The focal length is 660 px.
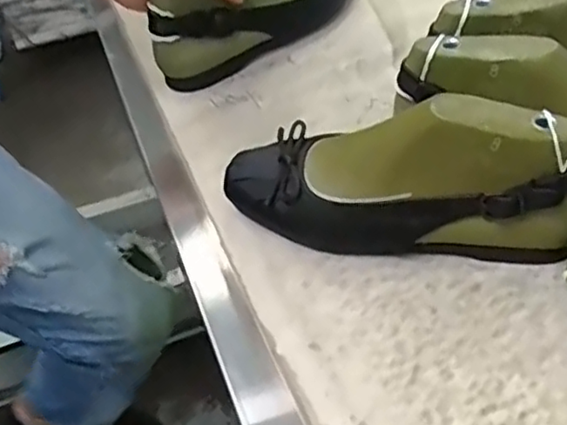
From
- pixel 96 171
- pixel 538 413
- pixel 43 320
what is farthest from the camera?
pixel 96 171

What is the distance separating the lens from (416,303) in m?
0.428

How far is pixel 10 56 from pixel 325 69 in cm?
186.0

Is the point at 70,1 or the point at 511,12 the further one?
the point at 70,1

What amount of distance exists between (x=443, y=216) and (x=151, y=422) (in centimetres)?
93.9

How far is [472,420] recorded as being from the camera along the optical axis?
1.205ft

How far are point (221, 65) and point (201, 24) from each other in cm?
4.5

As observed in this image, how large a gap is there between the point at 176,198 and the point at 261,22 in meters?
0.189

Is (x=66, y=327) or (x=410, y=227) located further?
(x=66, y=327)

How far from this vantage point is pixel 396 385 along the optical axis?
0.388 m

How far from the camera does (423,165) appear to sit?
1.377 ft

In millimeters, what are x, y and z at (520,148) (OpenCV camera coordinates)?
(145, -39, 397)

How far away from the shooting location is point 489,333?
0.409m

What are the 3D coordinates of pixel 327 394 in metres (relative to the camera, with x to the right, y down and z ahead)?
(0.026, 0.108, 0.390)

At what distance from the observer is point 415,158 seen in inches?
16.47

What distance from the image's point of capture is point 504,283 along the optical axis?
17.07 inches

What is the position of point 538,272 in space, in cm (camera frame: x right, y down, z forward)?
(17.2, 4.0, 43.8)

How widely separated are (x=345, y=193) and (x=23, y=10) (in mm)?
1955

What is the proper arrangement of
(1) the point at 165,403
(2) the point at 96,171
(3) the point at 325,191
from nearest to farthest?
(3) the point at 325,191 < (1) the point at 165,403 < (2) the point at 96,171

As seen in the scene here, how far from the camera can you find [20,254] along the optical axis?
0.613 m

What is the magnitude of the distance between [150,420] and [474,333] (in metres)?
0.937

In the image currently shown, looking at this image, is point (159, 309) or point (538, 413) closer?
point (538, 413)

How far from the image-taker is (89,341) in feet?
2.258
